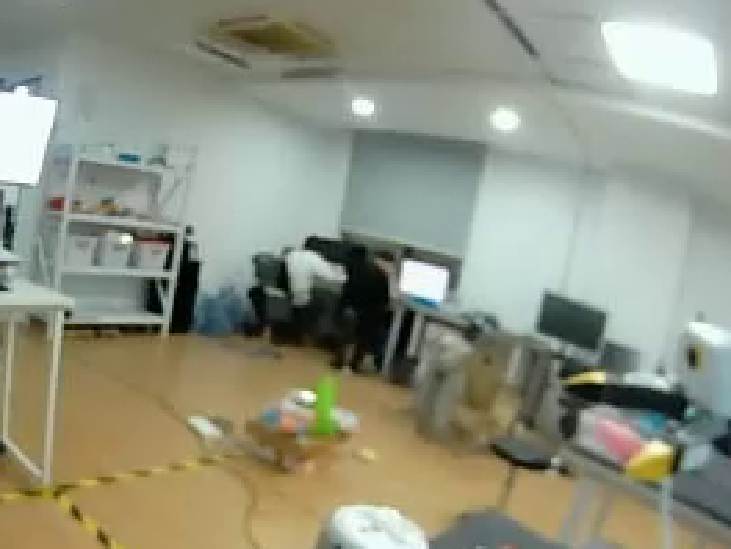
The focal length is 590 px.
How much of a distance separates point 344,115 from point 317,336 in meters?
2.19

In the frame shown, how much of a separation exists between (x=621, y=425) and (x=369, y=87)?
3.79 m

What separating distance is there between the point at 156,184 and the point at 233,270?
115.2 centimetres

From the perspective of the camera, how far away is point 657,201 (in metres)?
4.46

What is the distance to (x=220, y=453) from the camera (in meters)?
2.65

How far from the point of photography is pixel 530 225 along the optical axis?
5031 millimetres

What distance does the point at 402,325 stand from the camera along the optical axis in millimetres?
5367

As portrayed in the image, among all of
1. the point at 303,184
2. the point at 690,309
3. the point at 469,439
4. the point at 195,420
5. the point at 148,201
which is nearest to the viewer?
the point at 195,420

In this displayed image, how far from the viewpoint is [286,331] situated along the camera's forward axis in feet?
18.20

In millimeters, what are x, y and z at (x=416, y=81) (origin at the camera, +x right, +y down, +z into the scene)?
(466, -1515, 4459)

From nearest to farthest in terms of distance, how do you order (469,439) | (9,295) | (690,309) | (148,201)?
1. (9,295)
2. (469,439)
3. (690,309)
4. (148,201)

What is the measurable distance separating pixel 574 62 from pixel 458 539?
3.48 meters

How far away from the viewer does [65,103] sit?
4265mm

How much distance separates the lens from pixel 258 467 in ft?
8.64

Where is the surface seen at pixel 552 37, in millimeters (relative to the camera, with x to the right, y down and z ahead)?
(1171, -1441, 3196)

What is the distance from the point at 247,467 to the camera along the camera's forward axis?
8.526ft

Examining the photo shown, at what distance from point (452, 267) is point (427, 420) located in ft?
6.16

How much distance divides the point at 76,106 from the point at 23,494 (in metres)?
3.58

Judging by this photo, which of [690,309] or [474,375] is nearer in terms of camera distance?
[474,375]

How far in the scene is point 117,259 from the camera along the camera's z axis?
177.39 inches

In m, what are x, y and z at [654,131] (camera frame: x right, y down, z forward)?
(2.127, -1.133, 3.823)

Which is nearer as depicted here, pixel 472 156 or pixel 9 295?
pixel 9 295

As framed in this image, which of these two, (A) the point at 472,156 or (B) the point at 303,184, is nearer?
(A) the point at 472,156
